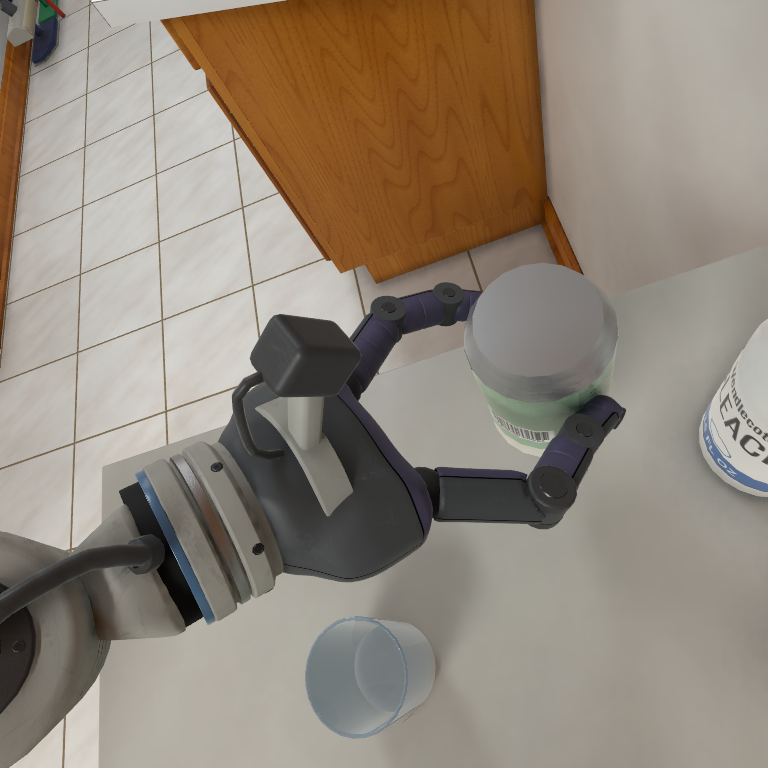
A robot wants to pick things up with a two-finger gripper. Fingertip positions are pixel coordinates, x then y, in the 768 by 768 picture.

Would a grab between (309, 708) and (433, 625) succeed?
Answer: Yes

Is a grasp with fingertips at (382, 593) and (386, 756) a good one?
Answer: Yes

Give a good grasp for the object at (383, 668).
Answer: [[381, 601], [407, 737]]

